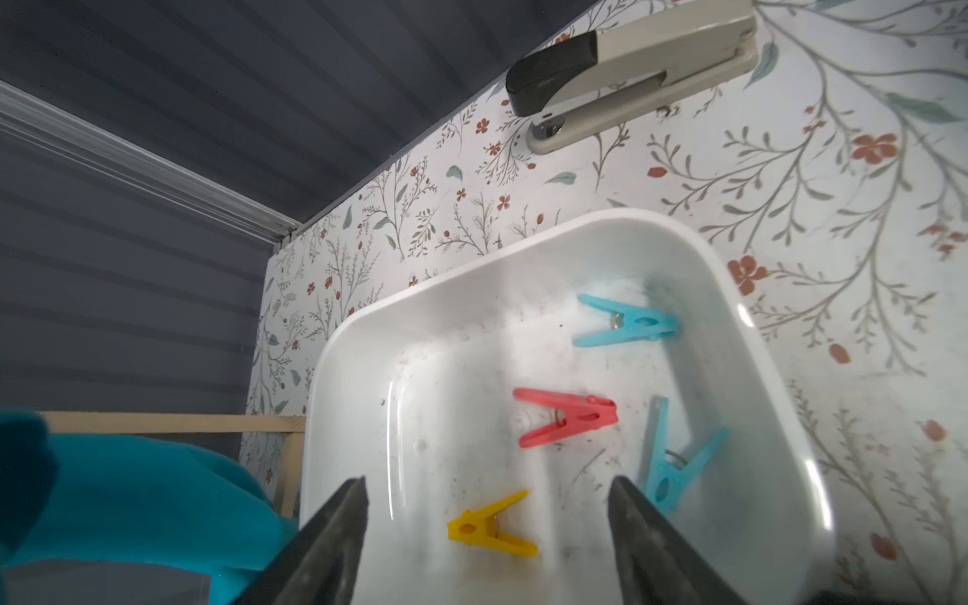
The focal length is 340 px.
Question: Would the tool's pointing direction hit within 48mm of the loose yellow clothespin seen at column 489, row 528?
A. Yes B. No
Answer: B. No

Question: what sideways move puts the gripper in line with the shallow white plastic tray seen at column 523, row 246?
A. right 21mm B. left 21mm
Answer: A. right 21mm

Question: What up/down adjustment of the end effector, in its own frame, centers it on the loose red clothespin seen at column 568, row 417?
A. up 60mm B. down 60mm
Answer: B. down 60mm

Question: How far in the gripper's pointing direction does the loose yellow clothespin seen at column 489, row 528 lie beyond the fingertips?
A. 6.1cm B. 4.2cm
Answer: A. 6.1cm

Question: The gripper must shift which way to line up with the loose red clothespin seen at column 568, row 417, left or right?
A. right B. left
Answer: A. right

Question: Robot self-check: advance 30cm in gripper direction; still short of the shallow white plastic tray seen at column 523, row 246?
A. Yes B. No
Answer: B. No

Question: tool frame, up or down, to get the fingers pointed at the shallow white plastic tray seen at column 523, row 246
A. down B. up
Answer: B. up

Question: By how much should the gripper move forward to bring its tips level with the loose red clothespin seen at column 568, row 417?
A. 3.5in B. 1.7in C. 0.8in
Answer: A. 3.5in

